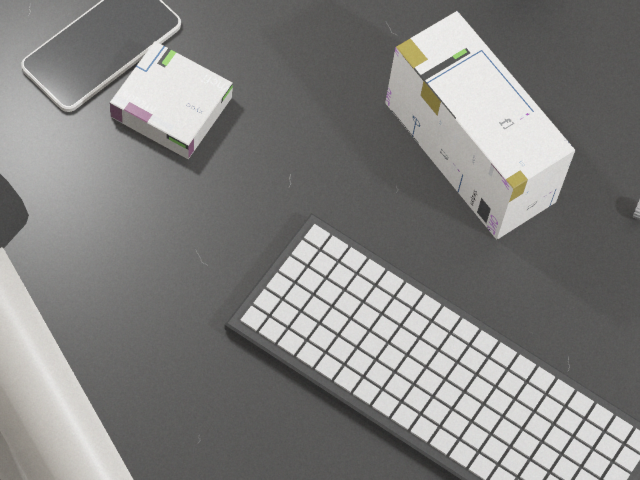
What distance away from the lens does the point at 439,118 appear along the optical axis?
5.656ft

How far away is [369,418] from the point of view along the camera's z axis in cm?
166.3

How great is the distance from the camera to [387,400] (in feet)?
5.466

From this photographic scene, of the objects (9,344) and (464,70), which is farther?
(464,70)

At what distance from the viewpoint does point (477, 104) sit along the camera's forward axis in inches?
67.04

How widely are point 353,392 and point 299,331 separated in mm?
69

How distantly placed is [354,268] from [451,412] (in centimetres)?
15.1

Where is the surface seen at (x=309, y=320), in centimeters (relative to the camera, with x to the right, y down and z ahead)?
(-0.9, 6.8, 169.3)

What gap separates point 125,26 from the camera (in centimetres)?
181.9

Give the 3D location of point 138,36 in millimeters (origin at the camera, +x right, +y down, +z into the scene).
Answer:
(-164, -184, 1815)

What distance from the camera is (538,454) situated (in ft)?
5.425

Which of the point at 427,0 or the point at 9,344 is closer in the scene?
the point at 9,344

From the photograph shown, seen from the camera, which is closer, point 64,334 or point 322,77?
point 64,334

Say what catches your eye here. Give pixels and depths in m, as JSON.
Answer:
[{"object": "phone", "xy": [98, 49], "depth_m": 1.807}]

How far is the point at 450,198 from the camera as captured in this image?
1772mm

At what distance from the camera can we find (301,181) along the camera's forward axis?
177.0cm

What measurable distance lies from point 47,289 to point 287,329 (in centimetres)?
20.7

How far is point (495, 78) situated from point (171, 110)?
0.284m
